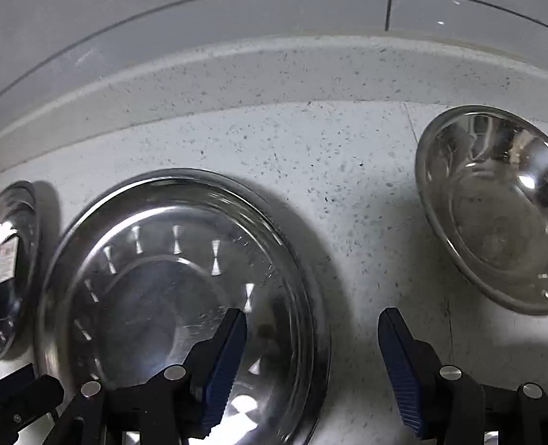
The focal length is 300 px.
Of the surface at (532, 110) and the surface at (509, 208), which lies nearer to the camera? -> The surface at (509, 208)
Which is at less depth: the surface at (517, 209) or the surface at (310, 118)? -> The surface at (517, 209)
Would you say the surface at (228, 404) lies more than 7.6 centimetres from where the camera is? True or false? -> True
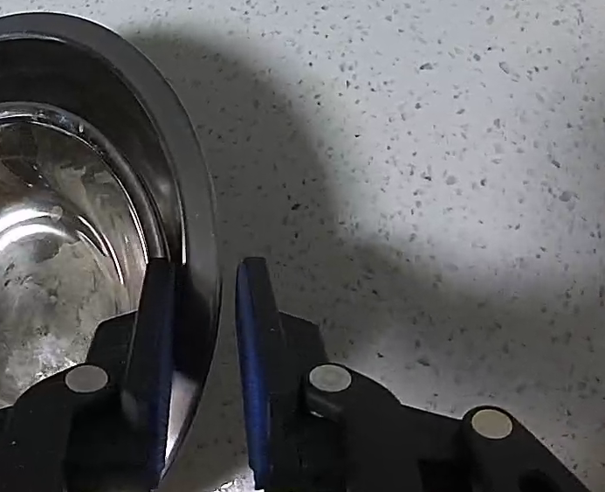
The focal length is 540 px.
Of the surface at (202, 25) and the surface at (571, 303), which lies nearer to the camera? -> The surface at (571, 303)
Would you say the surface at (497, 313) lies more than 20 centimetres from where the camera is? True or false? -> False
